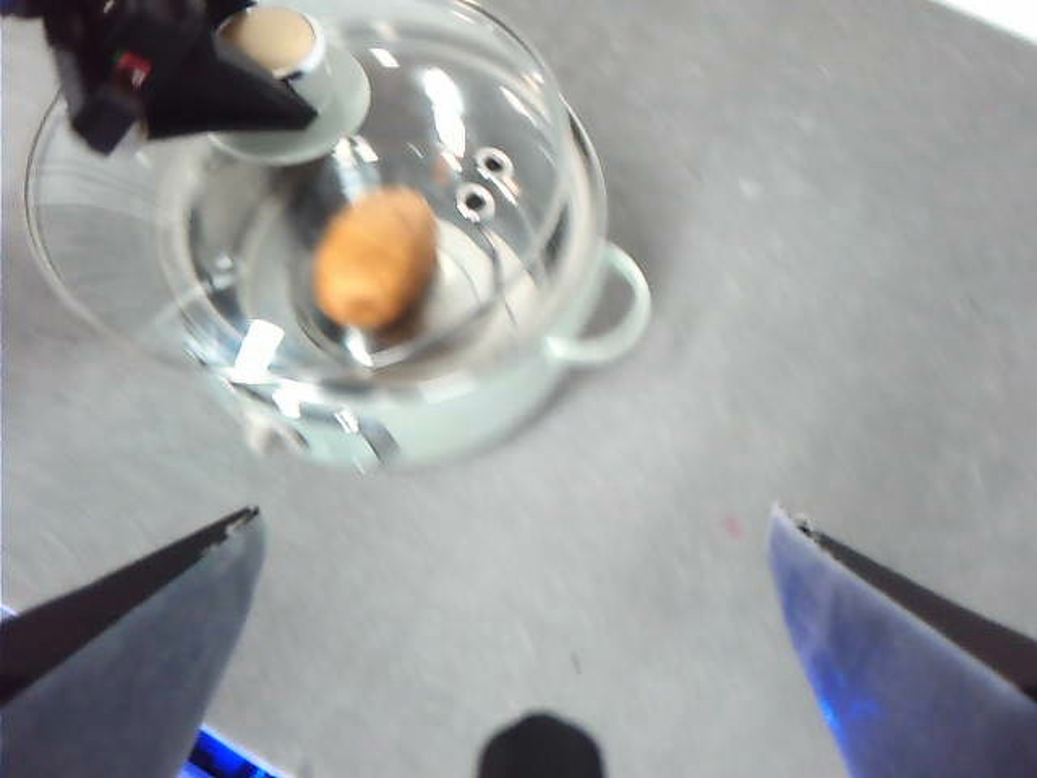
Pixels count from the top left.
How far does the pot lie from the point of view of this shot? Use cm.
41.2 centimeters
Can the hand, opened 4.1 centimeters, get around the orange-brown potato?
No
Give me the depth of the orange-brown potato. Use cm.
40.9 centimeters
